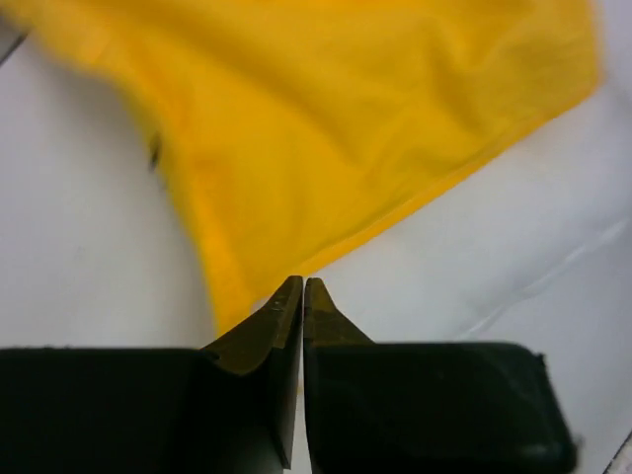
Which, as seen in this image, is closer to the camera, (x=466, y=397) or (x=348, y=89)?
(x=466, y=397)

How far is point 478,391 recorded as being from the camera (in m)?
0.032

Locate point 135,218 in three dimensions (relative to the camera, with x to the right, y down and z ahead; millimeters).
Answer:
(-163, -21, 342)

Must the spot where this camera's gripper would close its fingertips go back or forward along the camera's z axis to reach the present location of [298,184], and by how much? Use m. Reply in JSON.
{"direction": "forward", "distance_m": 0.124}

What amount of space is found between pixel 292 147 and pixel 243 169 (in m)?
0.038

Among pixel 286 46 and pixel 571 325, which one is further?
pixel 571 325

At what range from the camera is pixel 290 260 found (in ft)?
0.907

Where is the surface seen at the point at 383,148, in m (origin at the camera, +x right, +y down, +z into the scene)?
(0.047, -0.068, 0.279)

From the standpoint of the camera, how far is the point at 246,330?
0.093 meters

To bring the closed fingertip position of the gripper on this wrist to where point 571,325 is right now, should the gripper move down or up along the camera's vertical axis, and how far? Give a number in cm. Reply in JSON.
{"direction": "down", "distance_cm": 6.9}

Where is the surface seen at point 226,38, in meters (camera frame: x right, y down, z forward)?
(-0.061, -0.135, 0.252)

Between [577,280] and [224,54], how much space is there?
39.2 centimetres

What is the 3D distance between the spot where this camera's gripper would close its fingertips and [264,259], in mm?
129

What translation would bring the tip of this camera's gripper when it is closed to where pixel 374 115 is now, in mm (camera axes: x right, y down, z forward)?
(46, -107, 124)

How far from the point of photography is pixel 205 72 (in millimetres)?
262

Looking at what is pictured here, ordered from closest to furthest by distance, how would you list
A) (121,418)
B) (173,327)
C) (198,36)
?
(121,418)
(198,36)
(173,327)

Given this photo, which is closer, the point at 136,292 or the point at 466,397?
the point at 466,397

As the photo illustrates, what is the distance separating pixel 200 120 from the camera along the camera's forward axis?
0.865 ft

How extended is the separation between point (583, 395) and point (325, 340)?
0.434 m

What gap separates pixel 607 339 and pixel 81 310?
517 mm

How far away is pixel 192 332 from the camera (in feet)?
1.144

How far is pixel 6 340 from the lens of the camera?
0.334m

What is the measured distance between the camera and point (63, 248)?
0.337m

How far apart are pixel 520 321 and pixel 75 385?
42.4cm

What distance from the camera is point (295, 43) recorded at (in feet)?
0.841

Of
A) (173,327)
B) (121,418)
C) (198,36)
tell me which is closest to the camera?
(121,418)

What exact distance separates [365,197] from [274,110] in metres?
0.089
